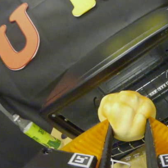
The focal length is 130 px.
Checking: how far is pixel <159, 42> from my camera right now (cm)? The depth is 12.0 centimetres.
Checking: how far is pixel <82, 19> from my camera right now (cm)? The depth is 49.3 centimetres.
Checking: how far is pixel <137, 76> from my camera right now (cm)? The depth is 35.9 centimetres.
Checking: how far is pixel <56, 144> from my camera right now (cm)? The depth is 42.6 centimetres.
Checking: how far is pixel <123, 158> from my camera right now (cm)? The depth is 22.3 centimetres.
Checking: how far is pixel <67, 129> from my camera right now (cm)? The depth is 21.7 centimetres.
